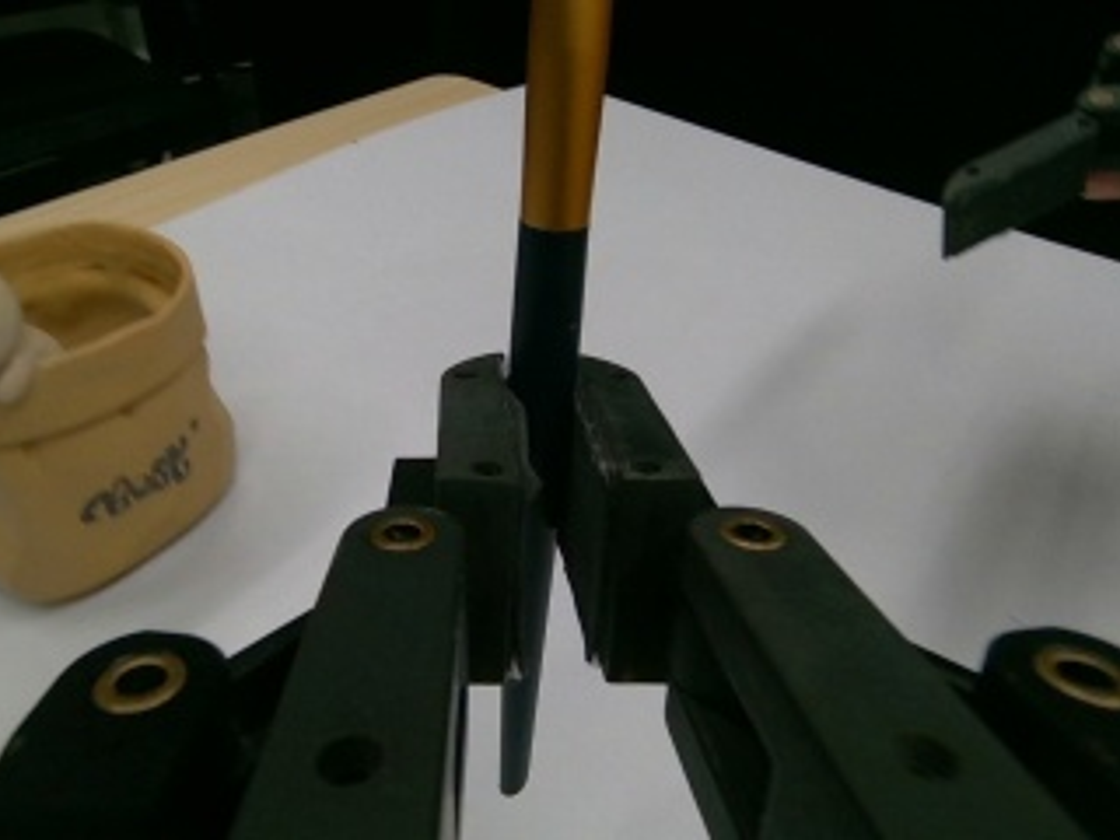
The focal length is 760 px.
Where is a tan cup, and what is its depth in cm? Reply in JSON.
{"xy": [78, 474], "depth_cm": 19.0}
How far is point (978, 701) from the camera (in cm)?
6.1
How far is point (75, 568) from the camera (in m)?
0.203
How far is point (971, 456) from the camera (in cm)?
28.3
